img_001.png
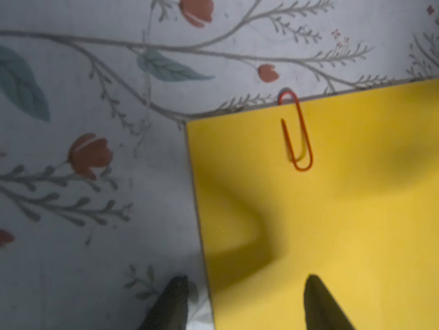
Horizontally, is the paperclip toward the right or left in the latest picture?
right
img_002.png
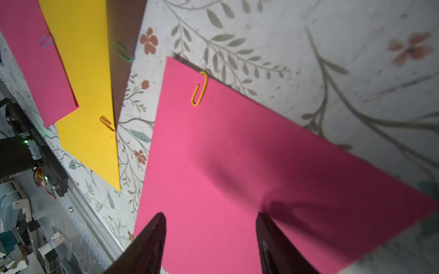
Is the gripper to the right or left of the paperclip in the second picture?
right
